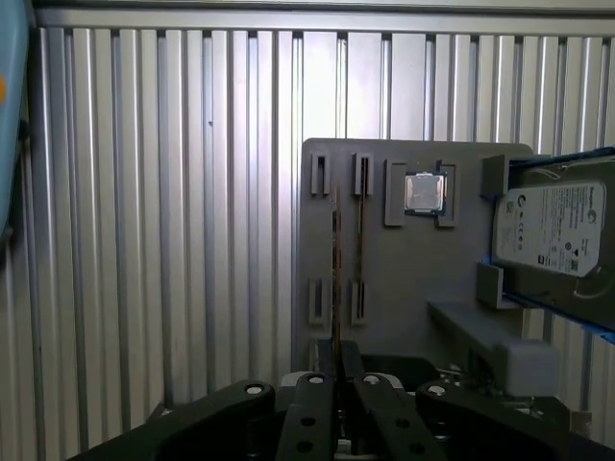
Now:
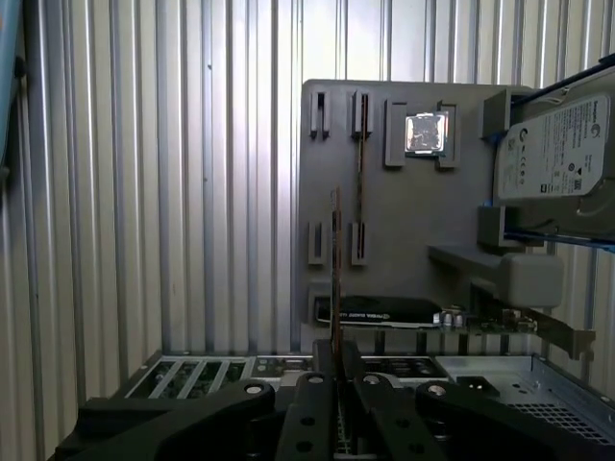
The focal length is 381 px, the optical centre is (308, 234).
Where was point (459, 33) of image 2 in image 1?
[459, 91]
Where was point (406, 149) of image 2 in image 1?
[406, 207]
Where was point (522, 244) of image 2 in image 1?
[520, 306]
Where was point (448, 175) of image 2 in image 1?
[447, 232]
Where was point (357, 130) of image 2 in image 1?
[357, 192]
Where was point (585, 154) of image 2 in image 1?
[582, 237]
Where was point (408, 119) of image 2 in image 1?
[408, 178]
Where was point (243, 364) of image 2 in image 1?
hidden
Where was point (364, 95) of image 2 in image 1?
[364, 158]
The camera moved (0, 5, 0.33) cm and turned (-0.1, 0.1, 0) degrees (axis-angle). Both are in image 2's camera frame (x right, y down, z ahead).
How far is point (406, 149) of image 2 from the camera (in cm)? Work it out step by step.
Same point in image 1: (406, 207)
Lens distortion: small
Without the rotation = (406, 207) rotated by (0.1, -0.1, 0) degrees = (405, 206)
Disparity in y = 206 - 149 = 57 px
Pixels from centre = 206 - 234 = -28 px
Depth = (focal length * move down - pixels from centre * move ahead) / disparity = (381 * 5 - (-28) * 0.33) / 57 = (1905 - (-9.24)) / 57 = 1914.24 / 57 = 33.6 cm
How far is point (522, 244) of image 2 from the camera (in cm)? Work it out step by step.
Same point in image 1: (520, 306)
Lens distortion: small
Without the rotation = (520, 306) rotated by (0.1, -0.1, 0) degrees = (519, 305)
Disparity in y = 305 - 244 = 61 px
Pixels from centre = 305 - 234 = 71 px
Depth = (focal length * move down - pixels from centre * move ahead) / disparity = (381 * 5 - 71 * 0.33) / 61 = (1905 - 23.43) / 61 = 1881.57 / 61 = 30.8 cm
